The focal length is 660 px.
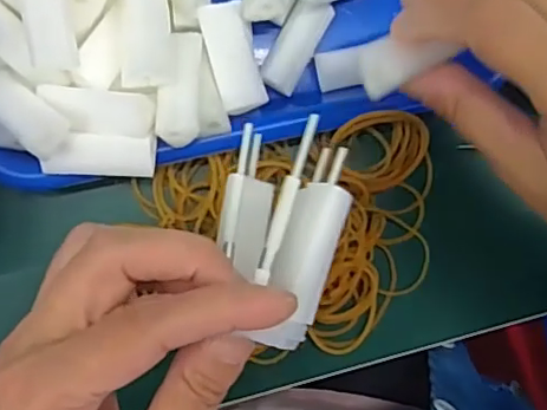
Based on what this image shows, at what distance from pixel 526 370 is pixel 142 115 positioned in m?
0.493

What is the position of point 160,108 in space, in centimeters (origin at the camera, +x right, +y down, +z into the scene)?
(-4.5, -3.9, 26.6)

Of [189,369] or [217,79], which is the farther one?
[217,79]

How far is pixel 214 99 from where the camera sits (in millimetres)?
276

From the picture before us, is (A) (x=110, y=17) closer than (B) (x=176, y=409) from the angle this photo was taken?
No

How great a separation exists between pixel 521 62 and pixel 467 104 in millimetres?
35

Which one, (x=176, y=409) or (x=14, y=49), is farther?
(x=14, y=49)

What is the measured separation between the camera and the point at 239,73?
0.922 feet

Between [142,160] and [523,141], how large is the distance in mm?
145

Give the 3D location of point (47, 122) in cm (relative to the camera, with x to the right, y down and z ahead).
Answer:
(-8.6, -3.1, 25.4)

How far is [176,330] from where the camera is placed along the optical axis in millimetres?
185

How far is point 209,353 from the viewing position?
20.9 centimetres

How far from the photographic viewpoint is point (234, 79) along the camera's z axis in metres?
0.280

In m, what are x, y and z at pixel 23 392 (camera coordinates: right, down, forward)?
(-0.069, 0.052, 0.184)

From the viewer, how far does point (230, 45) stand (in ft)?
0.924

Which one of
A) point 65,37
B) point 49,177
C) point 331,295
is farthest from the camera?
point 331,295

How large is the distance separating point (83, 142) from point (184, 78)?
48 millimetres

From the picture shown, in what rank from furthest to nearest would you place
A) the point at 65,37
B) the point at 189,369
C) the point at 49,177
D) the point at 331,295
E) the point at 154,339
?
the point at 331,295, the point at 49,177, the point at 65,37, the point at 189,369, the point at 154,339

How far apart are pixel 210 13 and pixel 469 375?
34.3 cm

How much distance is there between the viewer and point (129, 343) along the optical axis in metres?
0.184

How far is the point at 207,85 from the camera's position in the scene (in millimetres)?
275

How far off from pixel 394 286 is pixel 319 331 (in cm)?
4.3

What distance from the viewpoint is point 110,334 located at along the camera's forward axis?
184 mm
